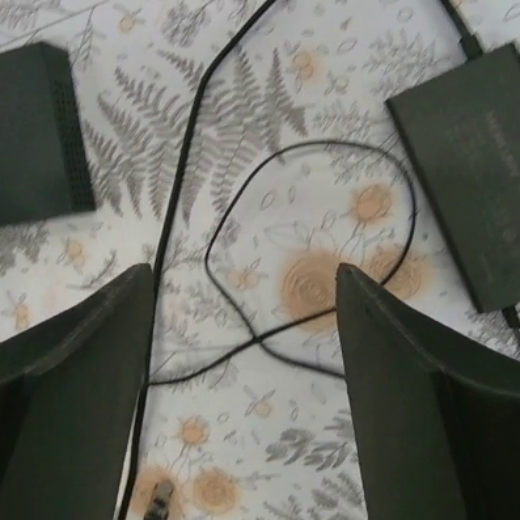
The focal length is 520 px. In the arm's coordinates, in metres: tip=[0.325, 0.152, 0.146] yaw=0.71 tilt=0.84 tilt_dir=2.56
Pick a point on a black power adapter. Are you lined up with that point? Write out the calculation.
Black power adapter: pixel (497, 193)
Going straight down, the gripper lands at: (319, 230)
Gap right in the image ≈ 0.081 m
Gap up in the image ≈ 0.022 m
Image right, in the arm's axes = (cos(yaw), sin(yaw)) = (cos(0.71), sin(0.71)) = (0.758, 0.652)
Image up, in the arm's axes = (-sin(yaw), cos(yaw)) = (-0.652, 0.758)
Move = gap right × image right + gap up × image up = 0.081 × (0.758, 0.652) + 0.022 × (-0.652, 0.758) = (0.047, 0.069) m
New position = tip + move = (0.325, 0.152) + (0.047, 0.069) = (0.372, 0.221) m
Length of the move = √(0.047² + 0.069²) = 0.083 m
Lined up (within 0.02 m)? 0.083 ≥ 0.02, so no
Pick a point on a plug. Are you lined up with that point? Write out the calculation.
Plug: pixel (157, 498)
Going straight down, the gripper lands at: (319, 230)
Gap right in the image ≈ -0.100 m
Gap up in the image ≈ -0.171 m
Image right, in the arm's axes = (cos(yaw), sin(yaw)) = (cos(0.71), sin(0.71)) = (0.758, 0.652)
Image up, in the arm's axes = (-sin(yaw), cos(yaw)) = (-0.652, 0.758)
Move = gap right × image right + gap up × image up = -0.100 × (0.758, 0.652) + (-0.171) × (-0.652, 0.758) = (0.036, -0.195) m
New position = tip + move = (0.325, 0.152) + (0.036, -0.195) = (0.361, -0.043) m
Length of the move = √(0.036² + (-0.195)²) = 0.198 m
Lined up (within 0.02 m)? 0.198 ≥ 0.02, so no
